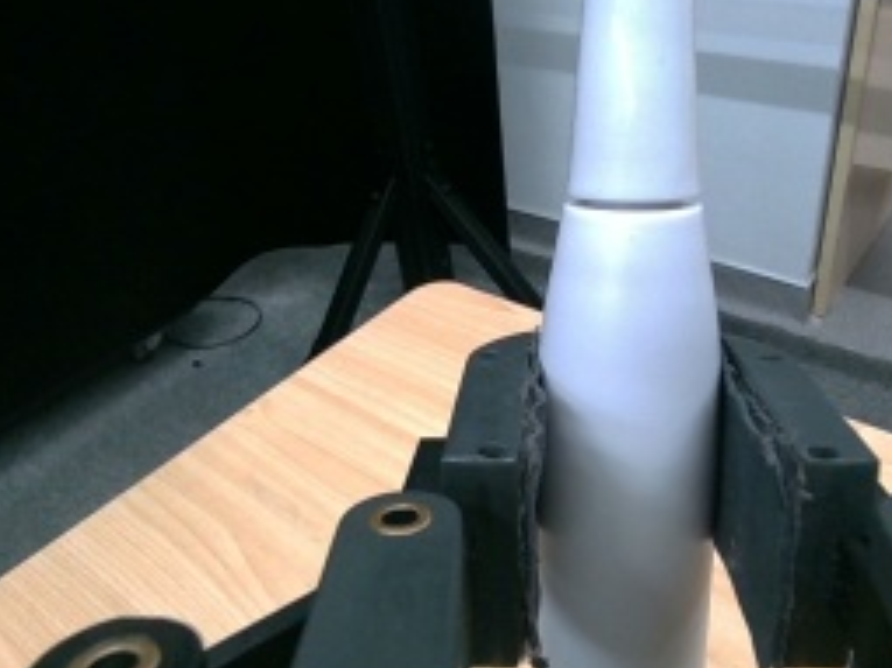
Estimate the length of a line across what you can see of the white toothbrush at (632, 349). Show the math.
Actual size ≈ 2.1 cm
Edges: (540, 349), (718, 350)
Size in the image = sqrt((718 - 540)^2 + (350 - 349)^2) = 178 px
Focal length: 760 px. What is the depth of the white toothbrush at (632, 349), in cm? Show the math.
Distance = focal length * actual size / size in the image = 760 * 2.1 / 178 = 9.0 cm
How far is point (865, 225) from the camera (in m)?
1.530
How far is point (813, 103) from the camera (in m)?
1.250
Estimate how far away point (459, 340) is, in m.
0.498
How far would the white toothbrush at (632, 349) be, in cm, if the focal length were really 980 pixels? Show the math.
Distance = focal length * actual size / size in the image = 980 * 2.1 / 178 = 11.6 cm
